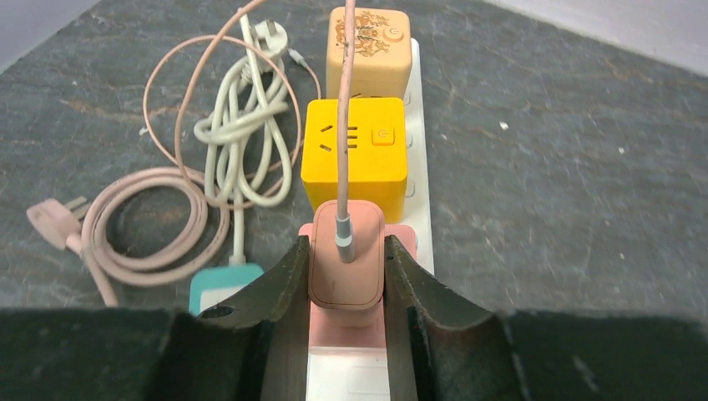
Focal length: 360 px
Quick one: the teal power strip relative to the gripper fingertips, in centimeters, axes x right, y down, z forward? (-8.5, 3.5, 8.3)
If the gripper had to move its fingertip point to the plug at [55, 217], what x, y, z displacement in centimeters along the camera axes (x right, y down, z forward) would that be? (-20.9, -0.5, 10.5)
